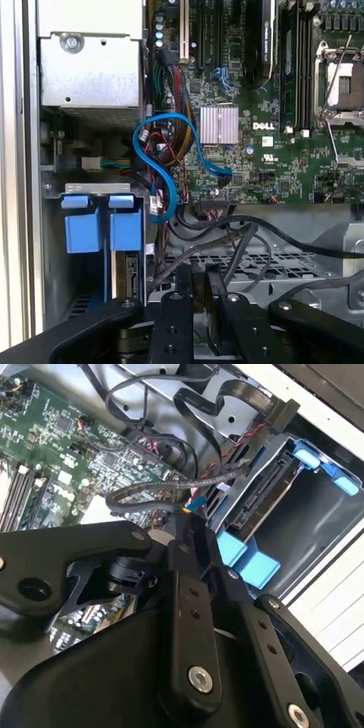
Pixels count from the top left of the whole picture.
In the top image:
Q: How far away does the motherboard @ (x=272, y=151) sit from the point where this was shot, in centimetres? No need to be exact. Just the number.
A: 36
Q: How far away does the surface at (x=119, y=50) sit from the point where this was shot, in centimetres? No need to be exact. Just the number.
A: 19
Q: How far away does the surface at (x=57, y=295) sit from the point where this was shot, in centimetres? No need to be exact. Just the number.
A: 23
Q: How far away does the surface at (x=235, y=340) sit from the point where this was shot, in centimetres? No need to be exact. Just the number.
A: 9
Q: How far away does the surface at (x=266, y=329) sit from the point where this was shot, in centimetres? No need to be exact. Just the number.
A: 9
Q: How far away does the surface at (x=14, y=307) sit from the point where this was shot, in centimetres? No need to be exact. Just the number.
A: 34
